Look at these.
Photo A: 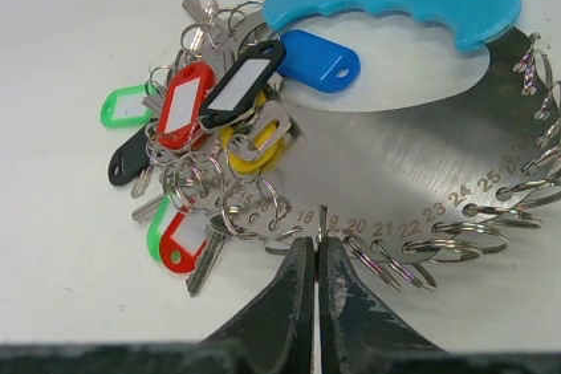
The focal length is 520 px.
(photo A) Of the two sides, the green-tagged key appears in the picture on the left.
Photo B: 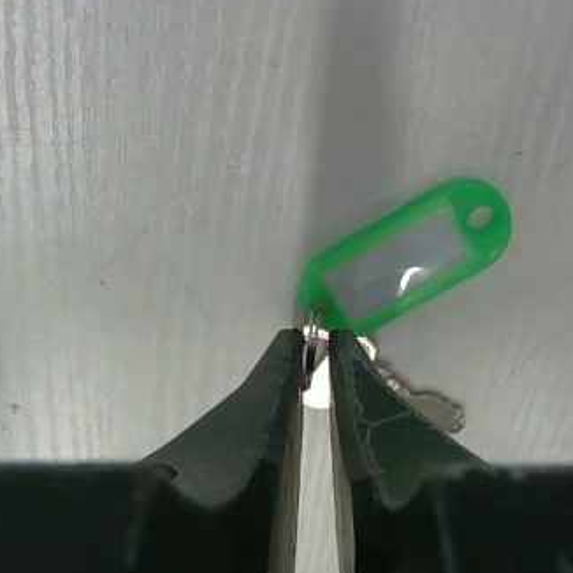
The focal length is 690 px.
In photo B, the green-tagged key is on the right.
